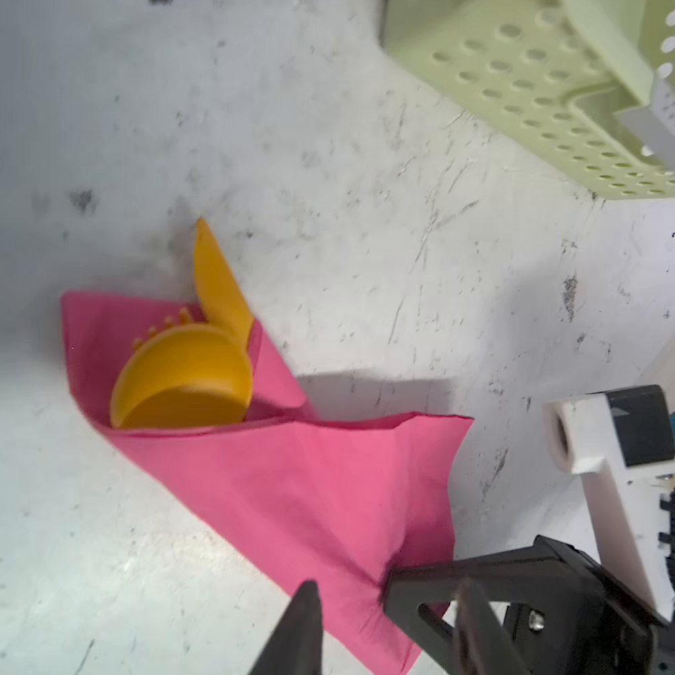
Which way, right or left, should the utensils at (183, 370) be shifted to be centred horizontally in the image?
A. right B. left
A. right
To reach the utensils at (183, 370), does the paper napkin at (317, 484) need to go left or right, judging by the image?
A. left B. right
A. left
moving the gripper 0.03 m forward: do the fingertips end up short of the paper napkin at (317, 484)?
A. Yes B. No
A. Yes
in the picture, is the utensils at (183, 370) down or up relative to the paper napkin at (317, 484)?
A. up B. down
A. up
